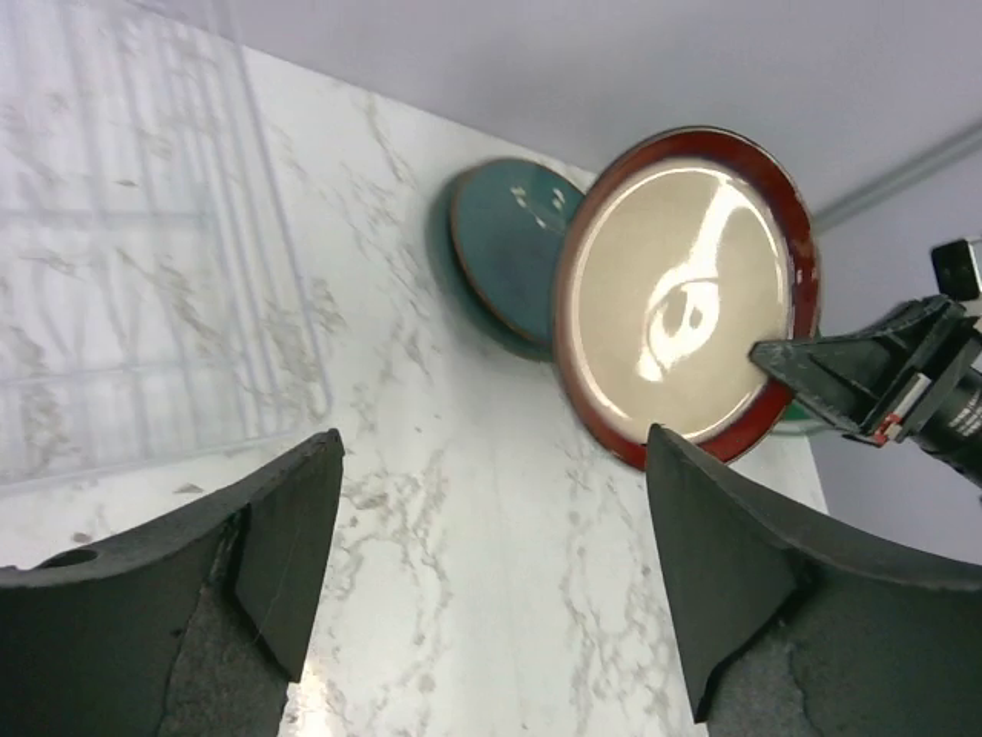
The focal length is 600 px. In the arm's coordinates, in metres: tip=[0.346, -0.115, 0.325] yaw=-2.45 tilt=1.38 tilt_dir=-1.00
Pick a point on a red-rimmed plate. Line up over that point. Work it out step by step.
Red-rimmed plate: pixel (691, 261)
Where the gripper would land: (241, 583)
Gap right in the picture ≈ 0.185 m
Gap up in the picture ≈ 0.173 m
Picture right, in the arm's axes = (cos(yaw), sin(yaw)) = (cos(-2.45), sin(-2.45)) = (-0.770, -0.638)
Picture up, in the arm's axes = (-sin(yaw), cos(yaw)) = (0.638, -0.770)
Move = gap right × picture right + gap up × picture up = 0.185 × (-0.770, -0.638) + 0.173 × (0.638, -0.770) = (-0.032, -0.251) m
Target = tip + move = (0.346, -0.115) + (-0.032, -0.251) = (0.314, -0.366) m
Distance to move = √((-0.032)² + (-0.251)²) = 0.253 m
Lined up already (within 0.02 m)? 0.253 ≥ 0.02, so no
